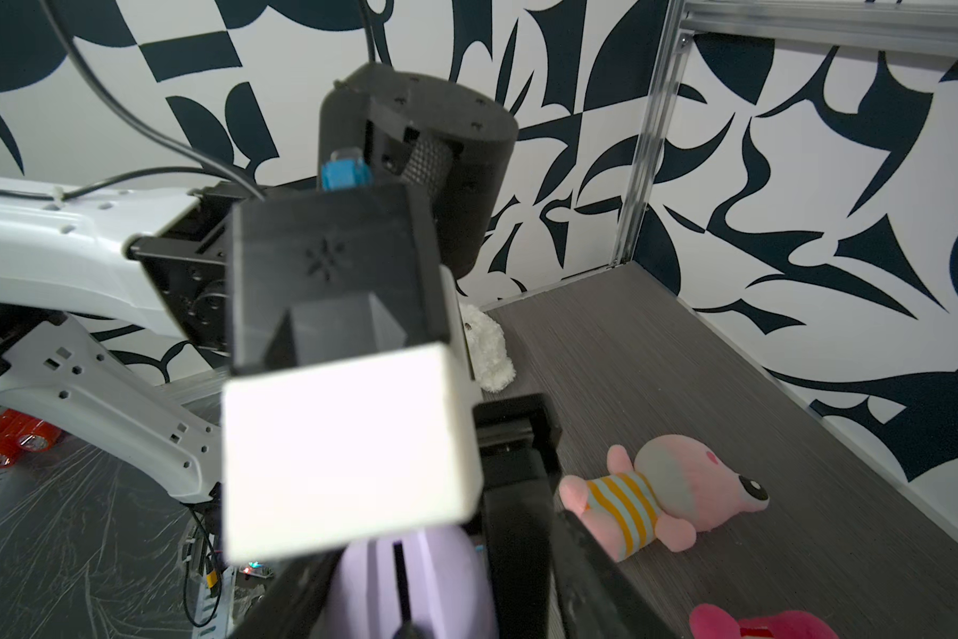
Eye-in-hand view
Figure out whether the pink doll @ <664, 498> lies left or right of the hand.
The lateral correction needed for the pink doll @ <664, 498> is to the right.
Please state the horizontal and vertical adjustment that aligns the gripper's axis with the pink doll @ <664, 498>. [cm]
The in-plane displacement from the gripper axis to the pink doll @ <664, 498> amounts to 21.8 cm right and 24.1 cm down.
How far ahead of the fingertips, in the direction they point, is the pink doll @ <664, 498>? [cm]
The axial distance from the jaws to the pink doll @ <664, 498> is 20.4 cm.
